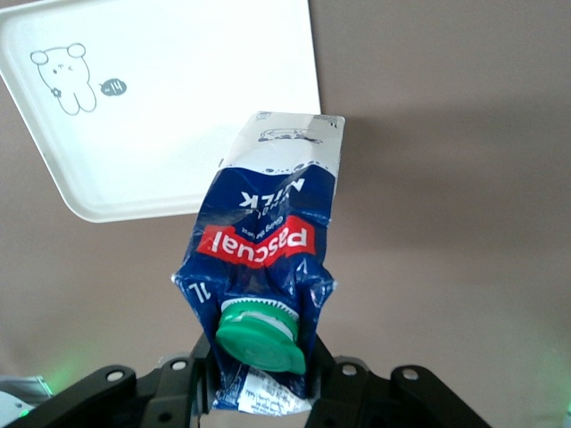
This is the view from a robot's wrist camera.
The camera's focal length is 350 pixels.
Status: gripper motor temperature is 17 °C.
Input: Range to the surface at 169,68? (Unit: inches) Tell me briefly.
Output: It's about 13.1 inches away.
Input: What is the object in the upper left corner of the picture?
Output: It is a white tray with rounded corners.
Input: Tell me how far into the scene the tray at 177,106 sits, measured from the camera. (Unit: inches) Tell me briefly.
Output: The depth is 13.7 inches.
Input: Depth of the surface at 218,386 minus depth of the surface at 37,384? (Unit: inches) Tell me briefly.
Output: Close to -18.1 inches.
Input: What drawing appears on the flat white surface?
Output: A simple line drawing of a bear-like cartoon animal appears beside a small speech bubble.
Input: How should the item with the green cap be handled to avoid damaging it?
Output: Grip gently without squeezing.
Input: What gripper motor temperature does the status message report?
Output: The reported gripper motor temperature is 17 °C.
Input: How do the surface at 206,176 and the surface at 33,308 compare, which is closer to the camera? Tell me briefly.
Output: the surface at 206,176
